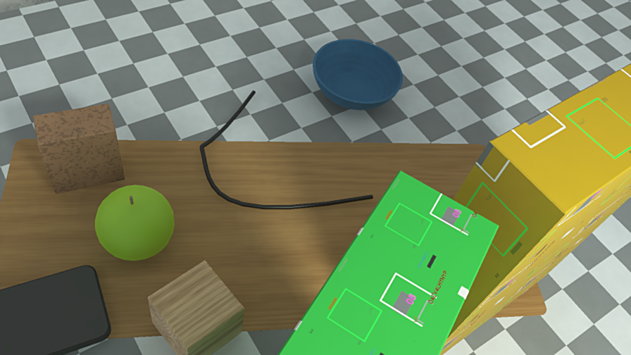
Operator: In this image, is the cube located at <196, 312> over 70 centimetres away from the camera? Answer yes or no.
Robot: no
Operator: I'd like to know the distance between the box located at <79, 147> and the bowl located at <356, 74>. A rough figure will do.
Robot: That's roughly 34 centimetres.
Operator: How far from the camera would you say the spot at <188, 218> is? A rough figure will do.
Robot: It's about 55 centimetres away.
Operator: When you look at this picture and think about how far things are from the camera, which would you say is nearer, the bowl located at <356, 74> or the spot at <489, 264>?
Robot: The nearer one is the spot at <489, 264>.
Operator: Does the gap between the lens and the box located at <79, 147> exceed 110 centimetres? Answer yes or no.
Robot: no
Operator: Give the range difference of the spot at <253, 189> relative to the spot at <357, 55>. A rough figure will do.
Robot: -12 centimetres.
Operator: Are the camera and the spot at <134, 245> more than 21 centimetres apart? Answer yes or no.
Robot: yes
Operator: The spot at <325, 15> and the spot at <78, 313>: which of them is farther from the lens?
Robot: That's the spot at <325, 15>.
